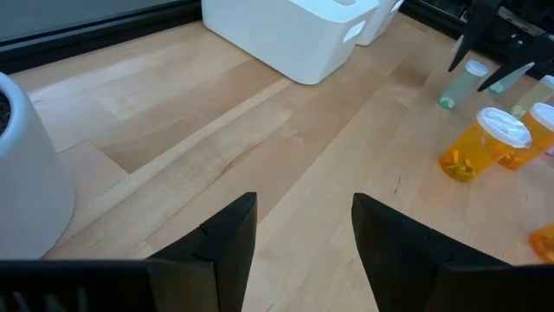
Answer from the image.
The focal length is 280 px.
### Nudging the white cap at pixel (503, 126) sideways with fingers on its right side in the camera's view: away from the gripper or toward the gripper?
toward the gripper

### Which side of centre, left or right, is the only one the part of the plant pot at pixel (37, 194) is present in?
left

